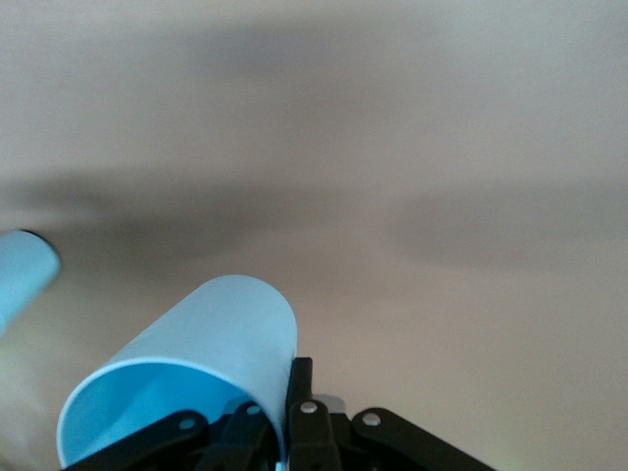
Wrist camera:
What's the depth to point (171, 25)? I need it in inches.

Seen from the camera, point (171, 25) lies at a depth of 10.1 inches.

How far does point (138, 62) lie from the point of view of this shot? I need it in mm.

Measured from the camera, point (138, 62) is 275 millimeters away.

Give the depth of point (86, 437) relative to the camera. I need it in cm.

The estimated depth of point (86, 437) from the camera is 13.2 centimeters.

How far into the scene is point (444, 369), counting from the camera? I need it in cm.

The distance between the lens and point (444, 369) is 37.8 centimeters.

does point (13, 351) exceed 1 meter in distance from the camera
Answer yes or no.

no

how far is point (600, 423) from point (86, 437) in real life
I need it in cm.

The straight-line distance between point (86, 437) and point (600, 423) is 45.7 centimeters.

